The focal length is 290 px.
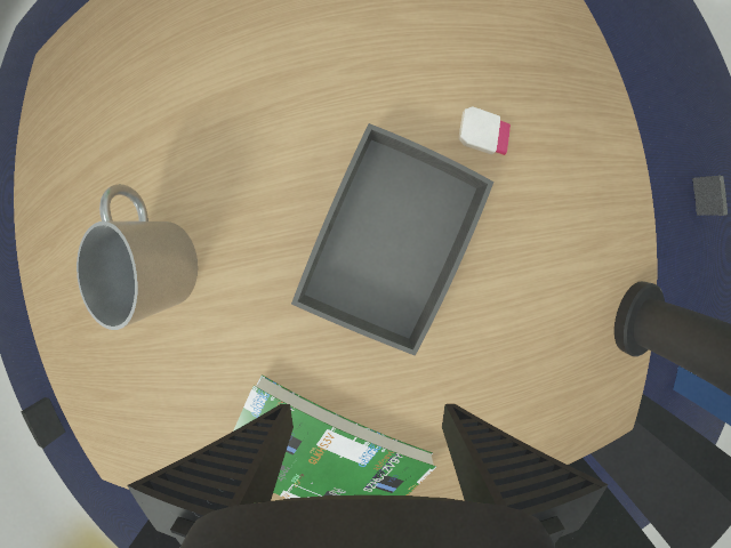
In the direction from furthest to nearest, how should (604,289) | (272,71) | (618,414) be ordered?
1. (618,414)
2. (604,289)
3. (272,71)

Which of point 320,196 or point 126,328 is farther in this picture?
point 126,328

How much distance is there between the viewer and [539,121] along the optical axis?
22.0 centimetres

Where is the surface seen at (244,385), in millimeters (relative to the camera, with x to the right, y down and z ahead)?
(-120, 111, 262)

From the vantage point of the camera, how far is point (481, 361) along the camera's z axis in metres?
0.254

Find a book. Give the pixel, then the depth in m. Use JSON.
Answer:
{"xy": [336, 451], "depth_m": 0.246}

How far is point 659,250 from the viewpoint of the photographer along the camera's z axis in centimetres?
109.1

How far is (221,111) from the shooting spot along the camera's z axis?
22.5 centimetres

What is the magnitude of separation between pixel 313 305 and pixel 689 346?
1.146 ft

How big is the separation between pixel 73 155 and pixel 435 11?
1.553ft

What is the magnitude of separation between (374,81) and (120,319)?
0.301m

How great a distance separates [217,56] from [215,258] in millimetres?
211

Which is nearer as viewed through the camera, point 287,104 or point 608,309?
point 287,104

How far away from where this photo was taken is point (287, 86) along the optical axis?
221 mm

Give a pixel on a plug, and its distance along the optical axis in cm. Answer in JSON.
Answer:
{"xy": [483, 131], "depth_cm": 21.5}

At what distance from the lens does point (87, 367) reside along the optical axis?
0.270 metres

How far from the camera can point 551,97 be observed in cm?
21.6

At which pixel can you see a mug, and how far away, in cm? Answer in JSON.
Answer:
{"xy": [152, 260], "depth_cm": 18.0}

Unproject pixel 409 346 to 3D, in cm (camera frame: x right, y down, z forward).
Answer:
(3.5, 5.8, 22.8)

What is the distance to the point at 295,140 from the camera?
22.9 cm

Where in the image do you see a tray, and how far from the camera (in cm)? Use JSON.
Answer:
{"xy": [392, 240], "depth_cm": 23.7}
